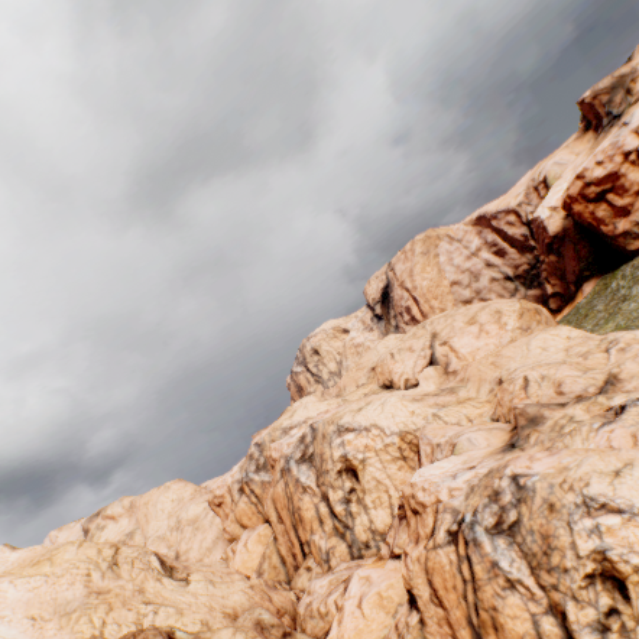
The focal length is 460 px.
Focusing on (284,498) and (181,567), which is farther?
(284,498)

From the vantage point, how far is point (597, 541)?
15713 millimetres

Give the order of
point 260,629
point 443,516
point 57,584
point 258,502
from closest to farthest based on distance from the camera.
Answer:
point 443,516 → point 260,629 → point 57,584 → point 258,502

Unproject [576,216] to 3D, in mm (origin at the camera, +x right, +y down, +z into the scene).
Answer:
(30031, -11634, 54961)

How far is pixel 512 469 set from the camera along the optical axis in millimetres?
20293

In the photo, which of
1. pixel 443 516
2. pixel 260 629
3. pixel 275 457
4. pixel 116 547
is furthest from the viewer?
pixel 275 457

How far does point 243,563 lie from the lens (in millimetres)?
52581

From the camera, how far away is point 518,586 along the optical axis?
55.4ft

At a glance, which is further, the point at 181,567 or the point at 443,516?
the point at 181,567

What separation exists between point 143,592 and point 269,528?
28452 millimetres

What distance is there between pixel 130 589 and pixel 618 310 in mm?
47101

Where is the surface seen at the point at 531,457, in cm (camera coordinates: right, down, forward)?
(991, 653, 2063)

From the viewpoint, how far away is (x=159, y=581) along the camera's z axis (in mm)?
28484

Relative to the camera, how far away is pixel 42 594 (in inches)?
1043

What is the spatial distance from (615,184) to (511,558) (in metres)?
46.1

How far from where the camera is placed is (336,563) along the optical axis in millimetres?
37895

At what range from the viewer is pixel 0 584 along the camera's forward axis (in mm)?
26973

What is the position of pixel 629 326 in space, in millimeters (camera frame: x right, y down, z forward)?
(26944, 792, 39492)

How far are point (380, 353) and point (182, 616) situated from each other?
45481 millimetres

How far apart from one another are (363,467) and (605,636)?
25195mm

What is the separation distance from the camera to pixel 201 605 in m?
27.6

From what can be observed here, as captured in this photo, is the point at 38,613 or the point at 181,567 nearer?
the point at 38,613

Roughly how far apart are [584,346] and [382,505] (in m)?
20.6
